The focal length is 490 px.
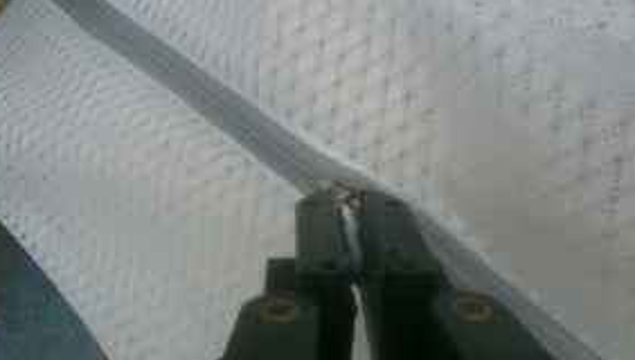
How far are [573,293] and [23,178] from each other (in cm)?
19.3

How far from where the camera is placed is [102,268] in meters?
0.17

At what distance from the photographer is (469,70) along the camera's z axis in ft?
0.48

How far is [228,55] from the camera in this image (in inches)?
7.14

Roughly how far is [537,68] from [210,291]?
4.75 inches

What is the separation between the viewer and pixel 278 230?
156 millimetres

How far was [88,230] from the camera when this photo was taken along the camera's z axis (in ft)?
0.58

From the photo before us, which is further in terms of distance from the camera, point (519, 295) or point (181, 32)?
point (181, 32)

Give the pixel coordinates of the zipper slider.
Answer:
[343, 194]

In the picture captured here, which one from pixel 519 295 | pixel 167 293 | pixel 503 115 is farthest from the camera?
pixel 167 293

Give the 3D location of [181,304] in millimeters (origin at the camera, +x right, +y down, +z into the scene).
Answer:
(-46, 42, 163)

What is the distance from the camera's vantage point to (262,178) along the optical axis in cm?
16.3

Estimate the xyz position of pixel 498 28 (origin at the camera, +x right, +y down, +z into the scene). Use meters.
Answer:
(0.053, -0.044, 0.145)

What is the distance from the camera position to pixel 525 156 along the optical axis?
0.14m

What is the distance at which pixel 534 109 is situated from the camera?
0.451 ft

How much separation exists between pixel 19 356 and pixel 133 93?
147 millimetres

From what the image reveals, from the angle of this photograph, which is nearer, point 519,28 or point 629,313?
point 629,313

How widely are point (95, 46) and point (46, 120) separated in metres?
0.04
